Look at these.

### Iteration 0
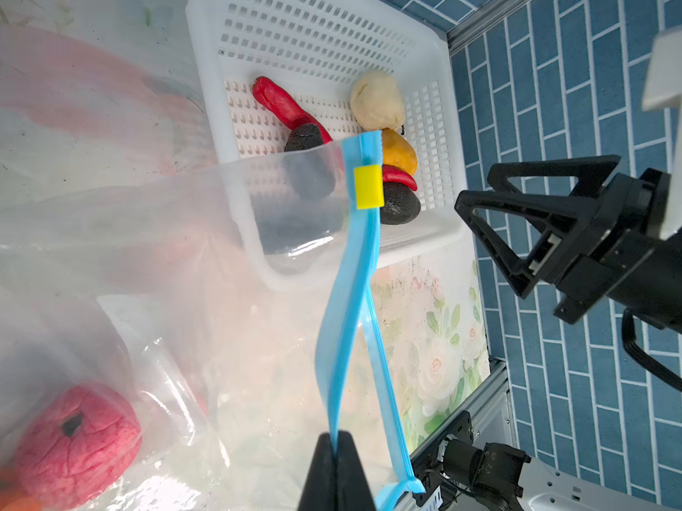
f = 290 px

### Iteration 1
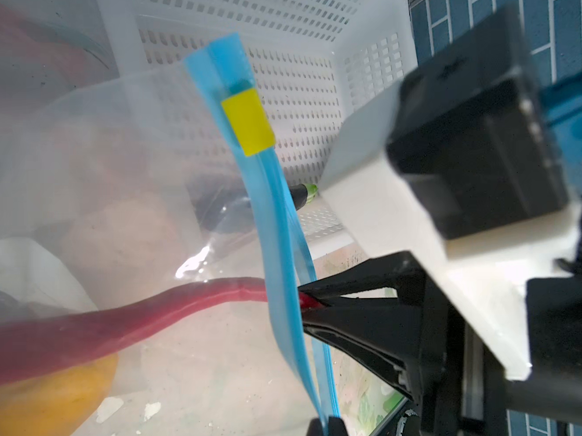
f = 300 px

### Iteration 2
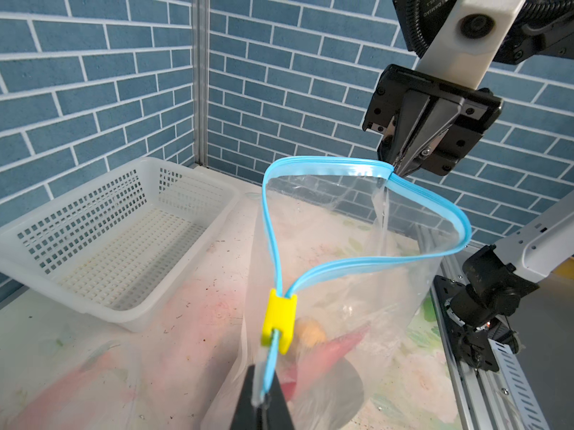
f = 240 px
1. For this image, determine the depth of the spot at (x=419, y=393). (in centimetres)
38.9 centimeters
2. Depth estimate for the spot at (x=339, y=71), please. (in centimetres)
65.0 centimeters
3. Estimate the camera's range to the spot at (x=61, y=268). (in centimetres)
37.5 centimeters
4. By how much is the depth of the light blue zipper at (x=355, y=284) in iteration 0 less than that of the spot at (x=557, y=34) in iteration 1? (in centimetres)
38.6 centimeters
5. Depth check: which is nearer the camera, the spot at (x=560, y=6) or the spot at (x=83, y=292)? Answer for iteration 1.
The spot at (x=83, y=292)
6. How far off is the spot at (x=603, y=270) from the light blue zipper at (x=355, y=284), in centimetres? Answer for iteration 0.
14.7 centimeters
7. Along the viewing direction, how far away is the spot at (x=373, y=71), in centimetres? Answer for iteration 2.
63.5 centimeters
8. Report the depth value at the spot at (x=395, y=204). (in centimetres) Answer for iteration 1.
5.9 centimeters
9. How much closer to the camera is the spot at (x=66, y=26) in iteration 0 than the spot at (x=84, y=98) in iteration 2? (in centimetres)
15.0 centimeters
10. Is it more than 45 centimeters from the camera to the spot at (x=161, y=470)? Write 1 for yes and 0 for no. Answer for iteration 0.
0
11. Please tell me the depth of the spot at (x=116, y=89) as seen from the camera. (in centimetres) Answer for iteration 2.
45.3 centimeters
